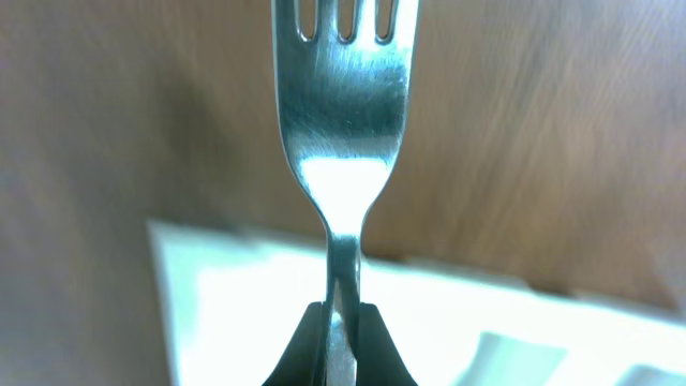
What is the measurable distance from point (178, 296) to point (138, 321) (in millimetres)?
52

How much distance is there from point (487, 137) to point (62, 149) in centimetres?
25.0

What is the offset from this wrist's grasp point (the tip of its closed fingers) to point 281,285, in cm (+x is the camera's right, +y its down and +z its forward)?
(-4.1, 3.1, 14.8)

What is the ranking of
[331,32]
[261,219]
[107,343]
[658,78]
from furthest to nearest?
[107,343] → [261,219] → [658,78] → [331,32]

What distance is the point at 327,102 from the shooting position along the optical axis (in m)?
0.071

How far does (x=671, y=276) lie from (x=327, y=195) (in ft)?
0.780

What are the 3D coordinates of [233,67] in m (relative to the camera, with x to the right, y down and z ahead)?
(-0.055, -0.064, 0.178)

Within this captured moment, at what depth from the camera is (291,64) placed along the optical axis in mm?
69

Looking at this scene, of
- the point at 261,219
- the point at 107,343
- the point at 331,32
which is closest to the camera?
the point at 331,32

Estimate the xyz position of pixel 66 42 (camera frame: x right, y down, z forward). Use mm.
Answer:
(-145, -79, 182)

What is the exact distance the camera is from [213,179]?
0.210 m

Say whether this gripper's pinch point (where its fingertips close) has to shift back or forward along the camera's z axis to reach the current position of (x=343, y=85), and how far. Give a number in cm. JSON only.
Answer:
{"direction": "back", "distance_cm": 2.4}

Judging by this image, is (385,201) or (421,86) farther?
(385,201)

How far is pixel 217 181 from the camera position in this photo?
8.29 inches

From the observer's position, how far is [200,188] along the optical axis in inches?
8.43

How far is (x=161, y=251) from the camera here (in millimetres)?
242

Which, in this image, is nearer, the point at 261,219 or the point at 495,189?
the point at 495,189

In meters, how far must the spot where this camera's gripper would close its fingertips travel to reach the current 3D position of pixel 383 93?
0.060

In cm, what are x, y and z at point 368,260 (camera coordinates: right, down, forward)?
(1.8, 4.4, 22.3)

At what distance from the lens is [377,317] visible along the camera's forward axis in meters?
0.081

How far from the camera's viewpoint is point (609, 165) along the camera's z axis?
17.7 cm

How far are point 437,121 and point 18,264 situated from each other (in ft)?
1.060

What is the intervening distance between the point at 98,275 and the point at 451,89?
278mm

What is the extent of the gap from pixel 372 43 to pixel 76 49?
0.631 feet

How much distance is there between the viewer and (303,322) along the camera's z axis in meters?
0.078

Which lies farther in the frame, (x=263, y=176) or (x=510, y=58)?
(x=263, y=176)

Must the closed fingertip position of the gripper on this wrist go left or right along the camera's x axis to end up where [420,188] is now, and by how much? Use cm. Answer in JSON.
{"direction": "right", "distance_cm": 4.6}
